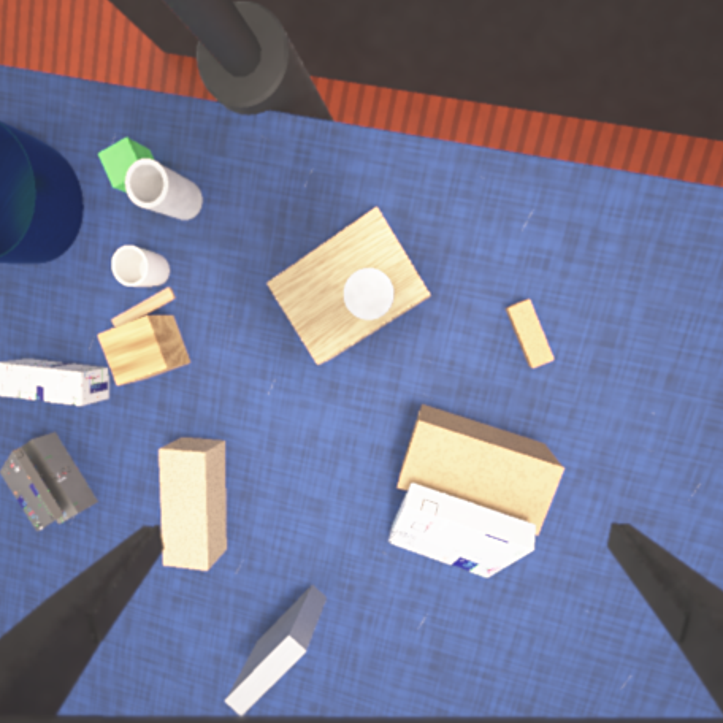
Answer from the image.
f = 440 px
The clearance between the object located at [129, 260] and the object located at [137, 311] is 7 mm.
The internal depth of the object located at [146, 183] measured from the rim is 52 mm.
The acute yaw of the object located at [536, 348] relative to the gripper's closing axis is 67°.
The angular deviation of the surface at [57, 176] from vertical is 3°.
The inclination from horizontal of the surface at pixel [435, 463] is 0°.
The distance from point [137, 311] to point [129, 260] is 54 mm.
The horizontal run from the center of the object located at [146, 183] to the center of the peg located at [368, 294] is 223 mm.
